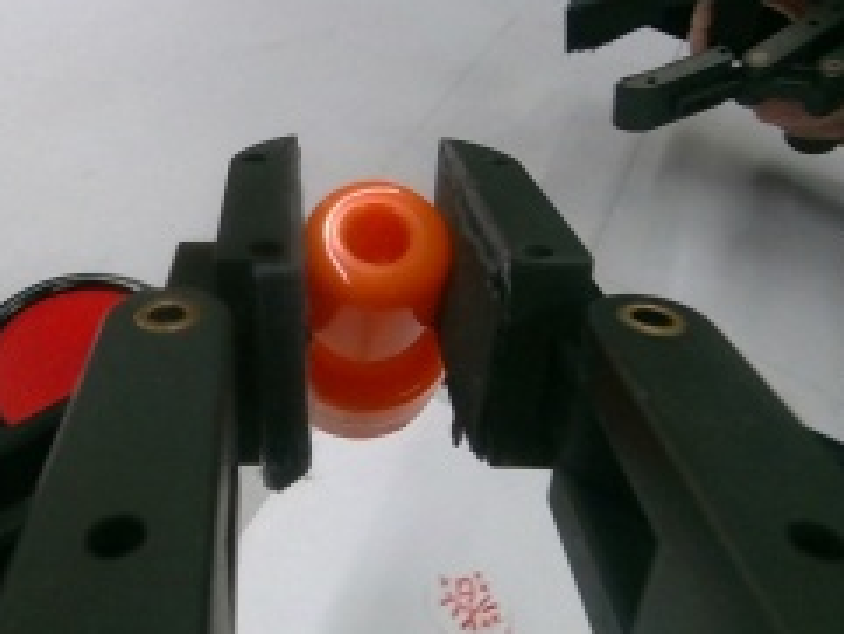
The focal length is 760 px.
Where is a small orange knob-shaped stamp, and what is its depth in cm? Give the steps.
Position in the image: (372, 229)
Opposite edges: (378, 183), (378, 432)
Span in pixels = 432 - 183 = 249 px
Real span ~ 3.5 cm
Distance from the camera = focal length * real span / span in pixels = 760 * 3.5 / 249 = 10.7 cm
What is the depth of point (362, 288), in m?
0.096
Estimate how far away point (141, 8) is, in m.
0.371
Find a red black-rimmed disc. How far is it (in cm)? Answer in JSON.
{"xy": [29, 348], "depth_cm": 21.3}
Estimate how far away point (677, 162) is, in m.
0.370
